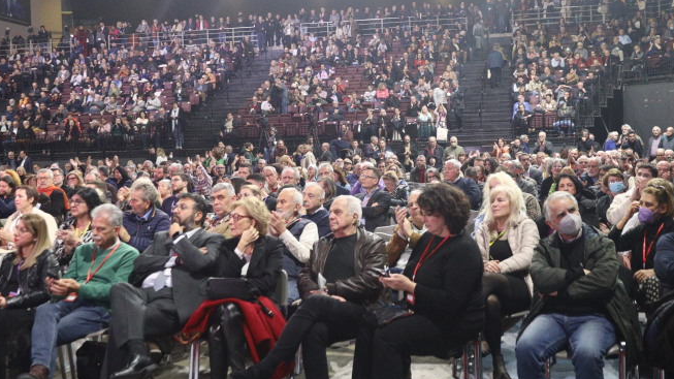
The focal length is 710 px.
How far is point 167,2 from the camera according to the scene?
30.2 meters

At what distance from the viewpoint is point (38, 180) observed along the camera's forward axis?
8.66m

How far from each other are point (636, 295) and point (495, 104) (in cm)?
1279

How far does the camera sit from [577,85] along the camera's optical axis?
51.1ft

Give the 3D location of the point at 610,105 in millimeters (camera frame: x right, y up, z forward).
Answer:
(6288, 1920, 15969)

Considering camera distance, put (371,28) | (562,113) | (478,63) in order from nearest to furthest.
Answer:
(562,113)
(478,63)
(371,28)

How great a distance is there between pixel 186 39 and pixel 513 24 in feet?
35.6

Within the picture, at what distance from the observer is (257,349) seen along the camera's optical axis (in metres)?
4.07

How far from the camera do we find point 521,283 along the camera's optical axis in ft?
14.2

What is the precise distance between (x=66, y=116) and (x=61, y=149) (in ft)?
4.94

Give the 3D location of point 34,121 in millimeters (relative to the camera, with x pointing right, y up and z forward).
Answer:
(-7750, 1769, 18710)

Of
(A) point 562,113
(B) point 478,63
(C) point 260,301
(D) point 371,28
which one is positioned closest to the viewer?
(C) point 260,301

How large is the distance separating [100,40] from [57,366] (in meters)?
20.8

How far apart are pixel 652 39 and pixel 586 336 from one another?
1495cm

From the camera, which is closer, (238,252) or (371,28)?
(238,252)

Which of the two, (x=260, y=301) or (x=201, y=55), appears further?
(x=201, y=55)

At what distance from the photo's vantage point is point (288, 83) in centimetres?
1831

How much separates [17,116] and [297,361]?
17.4 metres

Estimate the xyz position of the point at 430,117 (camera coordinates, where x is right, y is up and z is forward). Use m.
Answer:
(2.09, 1.60, 15.59)

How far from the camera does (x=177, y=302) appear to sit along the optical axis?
14.3ft

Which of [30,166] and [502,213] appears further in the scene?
[30,166]

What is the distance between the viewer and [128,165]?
565 inches

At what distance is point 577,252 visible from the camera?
150 inches
